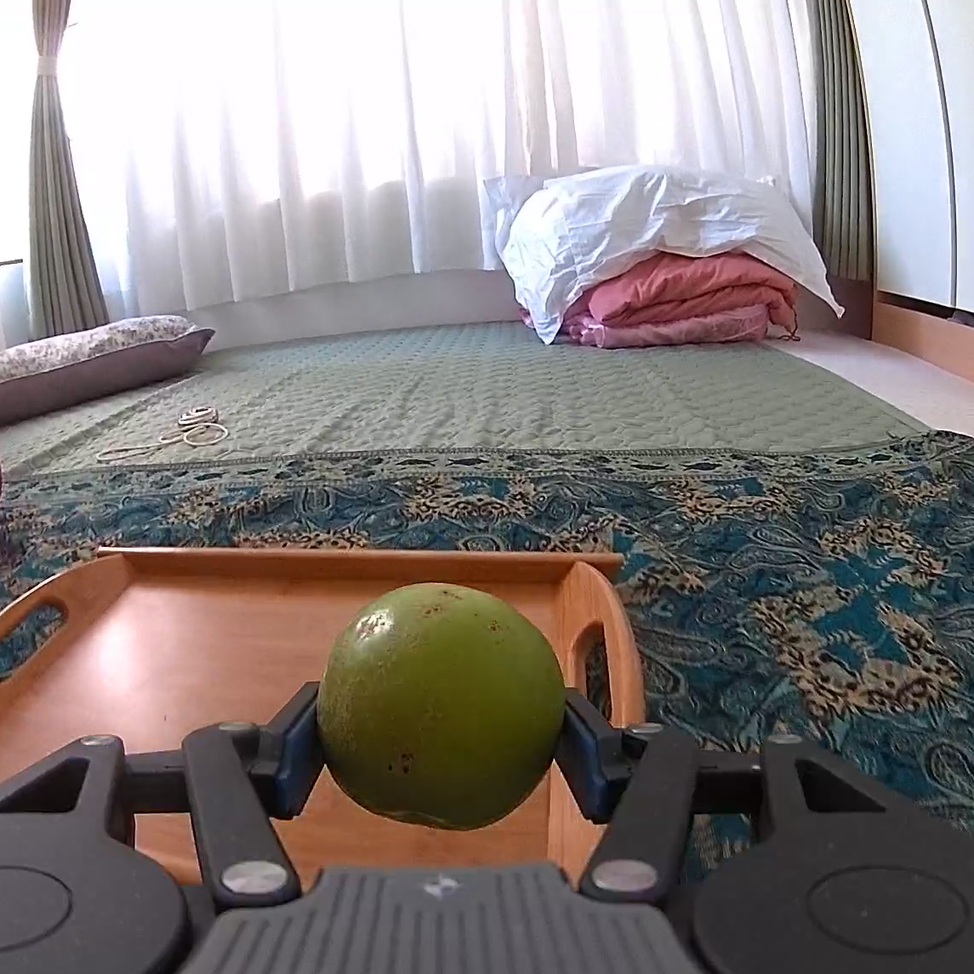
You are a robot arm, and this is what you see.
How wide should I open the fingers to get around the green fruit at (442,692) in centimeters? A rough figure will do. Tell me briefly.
Just about 5 cm.
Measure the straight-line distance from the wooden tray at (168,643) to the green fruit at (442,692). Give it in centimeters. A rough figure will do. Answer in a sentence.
The distance is about 30 cm.
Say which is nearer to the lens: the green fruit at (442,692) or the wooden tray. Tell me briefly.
the green fruit
